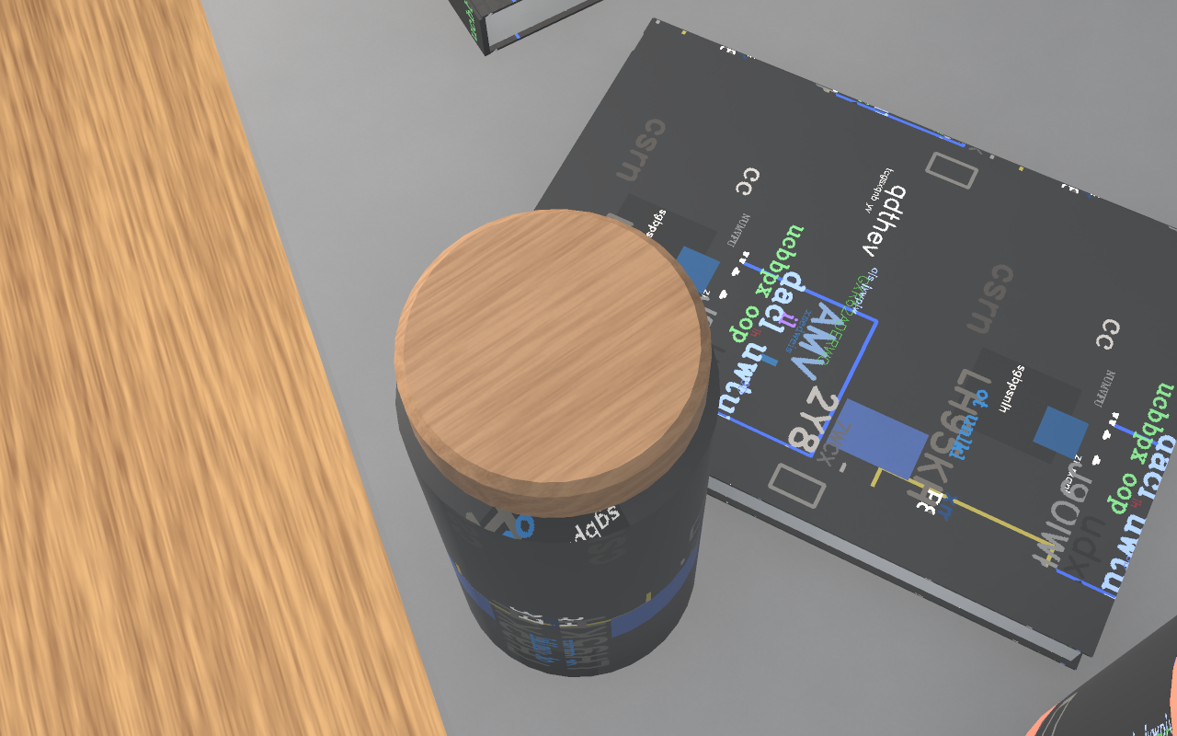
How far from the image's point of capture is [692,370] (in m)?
0.25

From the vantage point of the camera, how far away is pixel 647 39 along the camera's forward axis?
0.43 metres

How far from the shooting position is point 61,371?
146.1 centimetres

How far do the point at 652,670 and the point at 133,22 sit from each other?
1.46 meters

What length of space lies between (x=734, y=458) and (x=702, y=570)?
3.1cm

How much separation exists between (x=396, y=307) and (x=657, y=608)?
0.13 m

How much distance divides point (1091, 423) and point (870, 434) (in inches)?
2.30

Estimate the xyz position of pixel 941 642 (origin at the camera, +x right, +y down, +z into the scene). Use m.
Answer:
(0.091, 0.071, 0.371)

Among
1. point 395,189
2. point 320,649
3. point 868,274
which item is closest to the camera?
point 868,274

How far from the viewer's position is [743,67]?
42.8cm

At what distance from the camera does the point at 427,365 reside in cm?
25.4

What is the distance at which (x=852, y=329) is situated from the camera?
1.286ft

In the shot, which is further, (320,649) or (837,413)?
(320,649)

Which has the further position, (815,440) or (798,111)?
(798,111)

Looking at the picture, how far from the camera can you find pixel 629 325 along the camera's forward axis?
256mm

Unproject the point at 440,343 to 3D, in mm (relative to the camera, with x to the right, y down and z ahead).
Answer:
(-26, -4, 256)

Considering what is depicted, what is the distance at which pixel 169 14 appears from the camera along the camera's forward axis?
164.3 cm

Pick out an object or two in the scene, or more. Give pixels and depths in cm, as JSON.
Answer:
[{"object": "jar", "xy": [562, 432], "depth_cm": 24.8}]
